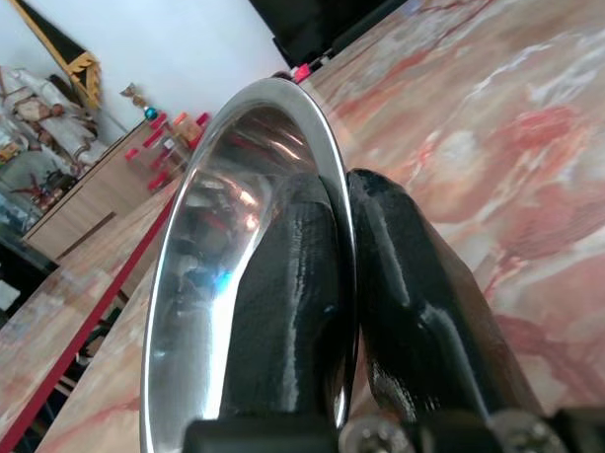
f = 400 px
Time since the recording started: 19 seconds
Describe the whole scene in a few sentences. Two black gripper fingers are pinching the rim of a shiny metal dish, which is held on its edge above a marbled surface. The view is tilted, with a white wall, a wooden cabinet and some containers with pinkish-red lids in the background. A dark object is partly visible at the top of the view.
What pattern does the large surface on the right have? It has a marbled pattern of swirls and veins in pink, red, cream and brown.
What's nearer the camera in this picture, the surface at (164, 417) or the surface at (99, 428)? the surface at (164, 417)
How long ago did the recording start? The recording started 19 seconds ago.
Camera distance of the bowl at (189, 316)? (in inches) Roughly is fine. 8 in
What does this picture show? It shows a gripper with black fingers holding a shiny metal dish by its rim over a patterned surface.
